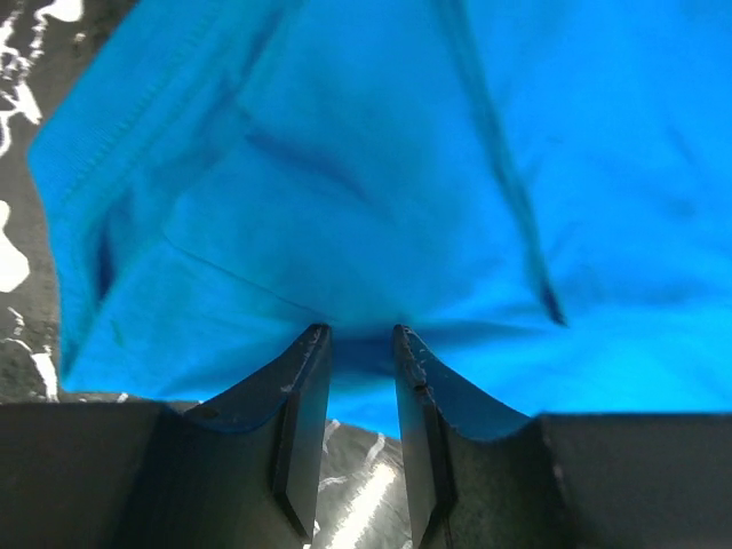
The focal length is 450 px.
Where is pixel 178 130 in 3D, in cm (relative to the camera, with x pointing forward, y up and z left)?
(12.6, 4.2, 5.4)

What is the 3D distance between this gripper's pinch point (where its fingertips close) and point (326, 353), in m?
0.027

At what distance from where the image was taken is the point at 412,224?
0.141 m

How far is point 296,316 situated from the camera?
0.483ft

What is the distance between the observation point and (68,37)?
0.116 m

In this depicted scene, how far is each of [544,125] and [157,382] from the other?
15.1 centimetres

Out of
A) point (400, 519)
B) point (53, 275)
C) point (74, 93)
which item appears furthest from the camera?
point (400, 519)

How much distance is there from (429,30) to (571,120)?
0.166ft

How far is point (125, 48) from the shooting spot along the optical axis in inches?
4.53

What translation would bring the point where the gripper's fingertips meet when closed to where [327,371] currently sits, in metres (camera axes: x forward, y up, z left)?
(-0.020, -0.007, 0.010)

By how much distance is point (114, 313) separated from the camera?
0.461 ft

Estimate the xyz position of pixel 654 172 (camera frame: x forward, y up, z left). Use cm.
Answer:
(14.2, 3.4, -9.2)

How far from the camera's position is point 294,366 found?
0.334 ft

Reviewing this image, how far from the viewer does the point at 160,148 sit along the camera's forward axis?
0.127 meters

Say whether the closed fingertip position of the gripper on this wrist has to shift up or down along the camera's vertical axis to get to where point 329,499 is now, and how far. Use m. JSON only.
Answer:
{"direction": "down", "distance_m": 0.079}

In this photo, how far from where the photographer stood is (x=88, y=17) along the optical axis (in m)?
0.115

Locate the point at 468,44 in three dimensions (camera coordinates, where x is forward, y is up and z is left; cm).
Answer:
(12.3, 6.5, -2.8)

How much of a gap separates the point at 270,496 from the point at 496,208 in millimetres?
110

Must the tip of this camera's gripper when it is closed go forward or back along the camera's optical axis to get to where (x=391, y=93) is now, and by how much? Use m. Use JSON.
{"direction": "back", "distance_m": 0.021}

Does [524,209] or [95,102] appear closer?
[95,102]

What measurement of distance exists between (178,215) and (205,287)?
0.94 inches

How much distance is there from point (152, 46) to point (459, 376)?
0.114m

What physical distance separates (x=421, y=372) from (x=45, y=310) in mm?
125

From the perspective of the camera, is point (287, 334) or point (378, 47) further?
point (287, 334)

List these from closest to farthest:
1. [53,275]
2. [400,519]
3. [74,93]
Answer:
[74,93]
[53,275]
[400,519]

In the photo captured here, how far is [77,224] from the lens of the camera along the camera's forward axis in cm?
12.9

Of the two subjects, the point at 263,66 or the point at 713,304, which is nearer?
the point at 263,66
